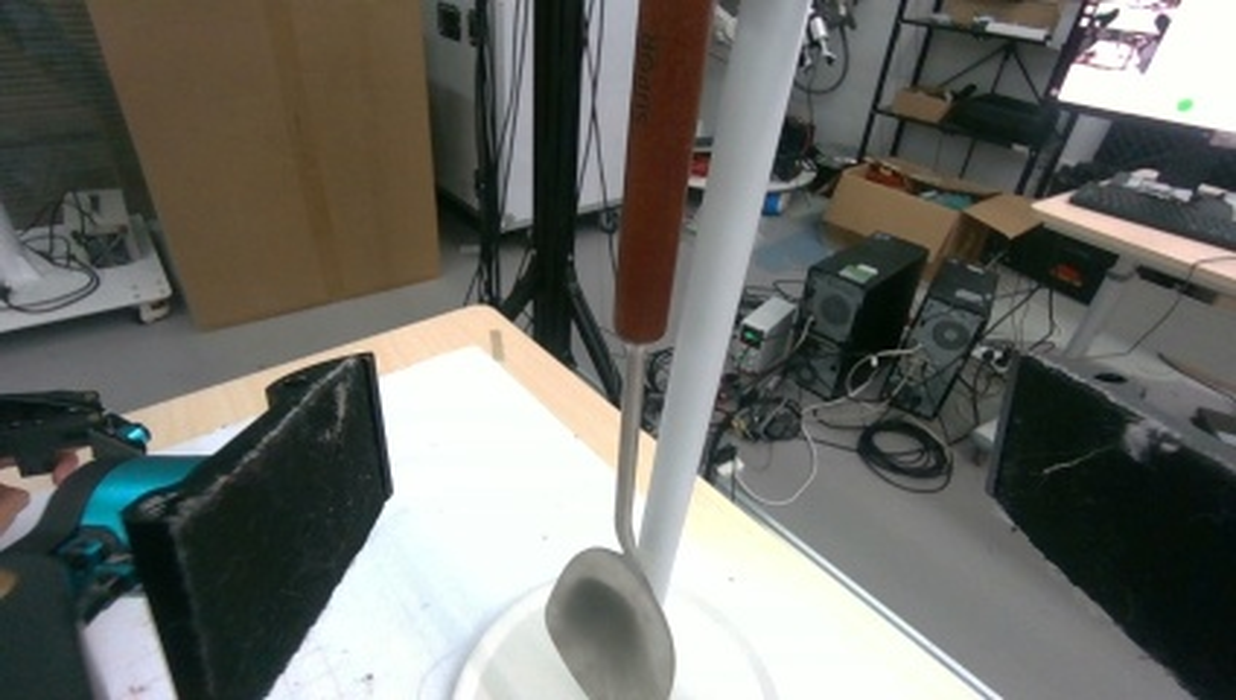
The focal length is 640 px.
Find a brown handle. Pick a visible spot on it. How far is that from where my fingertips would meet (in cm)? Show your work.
Where the fingertips would meet: at (669, 385), depth ~ 11.2 cm
Brown handle: at (671, 33), depth ~ 14.5 cm
Forward = object depth - fingertip depth = 14.5 - 11.2 = 3.3 cm
Right of the fingertips ~ 0.3 cm
Down from the fingertips ~ -7.9 cm
Straight-line distance = sqrt(forward**2 + right**2 + down**2) = sqrt(3.3**2 + 0.3**2 + (-7.9)**2) = 8.6 cm
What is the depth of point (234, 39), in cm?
149.8
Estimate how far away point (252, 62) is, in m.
1.540
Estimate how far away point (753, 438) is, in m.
1.597
